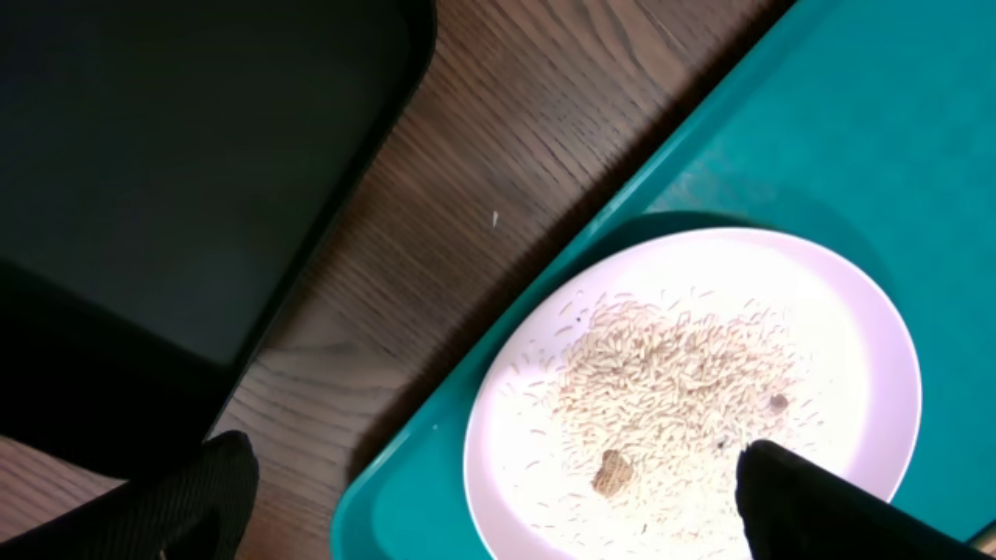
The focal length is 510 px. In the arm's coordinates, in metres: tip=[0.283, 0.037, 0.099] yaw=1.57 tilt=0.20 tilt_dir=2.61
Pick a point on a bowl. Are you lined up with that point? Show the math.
Bowl: pixel (755, 265)
Spot straight below the gripper: (472, 290)
Gap right in the picture ≈ 0.106 m
Gap up in the picture ≈ 0.013 m
Picture right, in the arm's axes = (cos(yaw), sin(yaw)) = (cos(1.57), sin(1.57)) = (0.001, 1.000)
Picture up, in the arm's axes = (-sin(yaw), cos(yaw)) = (-1.000, 0.001)
Move = gap right × picture right + gap up × picture up = 0.106 × (0.001, 1.000) + 0.013 × (-1.000, 0.001) = (-0.013, 0.106) m
Target = tip + move = (0.283, 0.037) + (-0.013, 0.106) = (0.270, 0.143) m
Distance to move = √((-0.013)² + 0.106²) = 0.107 m
Lined up (within 0.02 m)? 0.107 ≥ 0.02, so no
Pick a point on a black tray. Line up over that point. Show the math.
Black tray: pixel (198, 114)
Spot straight below the gripper: (472, 290)
Gap right in the picture ≈ -0.092 m
Gap up in the picture ≈ 0.066 m
Picture right, in the arm's axes = (cos(yaw), sin(yaw)) = (cos(1.57), sin(1.57)) = (0.001, 1.000)
Picture up, in the arm's axes = (-sin(yaw), cos(yaw)) = (-1.000, 0.001)
Move = gap right × picture right + gap up × picture up = -0.092 × (0.001, 1.000) + 0.066 × (-1.000, 0.001) = (-0.066, -0.092) m
Target = tip + move = (0.283, 0.037) + (-0.066, -0.092) = (0.217, -0.055) m
Distance to move = √((-0.066)² + (-0.092)²) = 0.113 m
Lined up before moving (within 0.02 m)? 0.113 ≥ 0.02, so no
